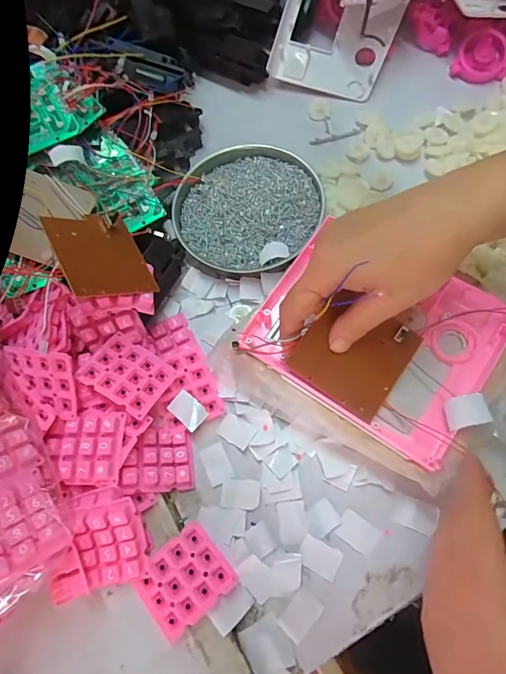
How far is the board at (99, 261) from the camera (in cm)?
30.6
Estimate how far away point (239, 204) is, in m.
0.368
